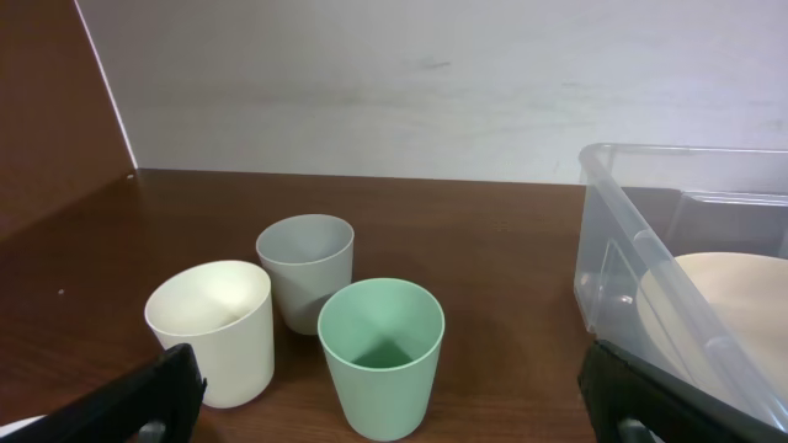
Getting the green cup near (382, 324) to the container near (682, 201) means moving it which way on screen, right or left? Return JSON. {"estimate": "right"}
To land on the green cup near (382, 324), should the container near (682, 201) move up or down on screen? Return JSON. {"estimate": "down"}
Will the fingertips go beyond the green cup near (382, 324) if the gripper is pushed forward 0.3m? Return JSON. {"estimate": true}
